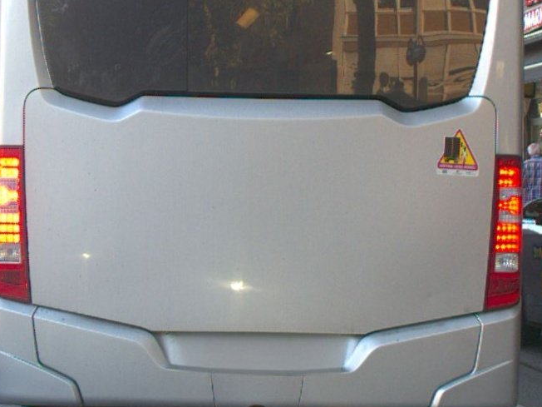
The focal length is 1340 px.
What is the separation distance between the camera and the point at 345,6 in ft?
20.1

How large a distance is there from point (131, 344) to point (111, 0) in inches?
58.5

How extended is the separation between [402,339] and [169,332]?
106cm

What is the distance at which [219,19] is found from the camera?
6078 millimetres

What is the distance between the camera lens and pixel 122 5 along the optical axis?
19.7 feet

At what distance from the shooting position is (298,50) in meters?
6.12

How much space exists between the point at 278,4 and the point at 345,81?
0.45m

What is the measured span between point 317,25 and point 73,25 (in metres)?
1.11

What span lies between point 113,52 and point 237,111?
0.62m

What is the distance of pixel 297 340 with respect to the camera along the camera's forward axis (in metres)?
6.20

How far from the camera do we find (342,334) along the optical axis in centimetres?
622

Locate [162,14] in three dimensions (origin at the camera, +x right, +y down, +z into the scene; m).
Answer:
(-0.49, -0.82, 6.03)

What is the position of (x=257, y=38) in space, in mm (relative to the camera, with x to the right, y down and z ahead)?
(-62, -699, 5975)

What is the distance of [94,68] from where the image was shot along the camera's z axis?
6016 mm

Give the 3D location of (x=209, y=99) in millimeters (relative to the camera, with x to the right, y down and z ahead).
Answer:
(-282, -446, 6049)

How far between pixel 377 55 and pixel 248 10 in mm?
626

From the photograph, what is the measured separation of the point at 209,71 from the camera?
607 cm

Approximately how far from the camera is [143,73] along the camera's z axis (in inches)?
237
